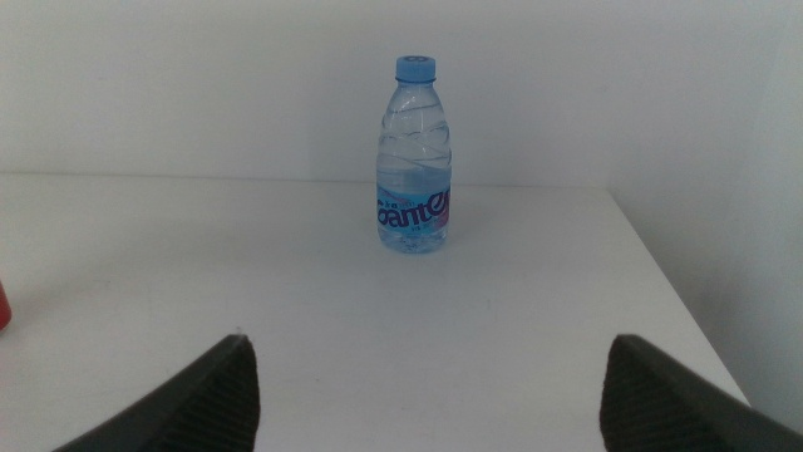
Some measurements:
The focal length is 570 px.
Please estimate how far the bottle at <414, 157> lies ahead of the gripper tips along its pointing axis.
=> approximately 14.5 inches
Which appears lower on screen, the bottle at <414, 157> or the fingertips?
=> the fingertips
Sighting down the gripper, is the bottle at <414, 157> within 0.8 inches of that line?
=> no
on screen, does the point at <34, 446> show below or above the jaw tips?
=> below
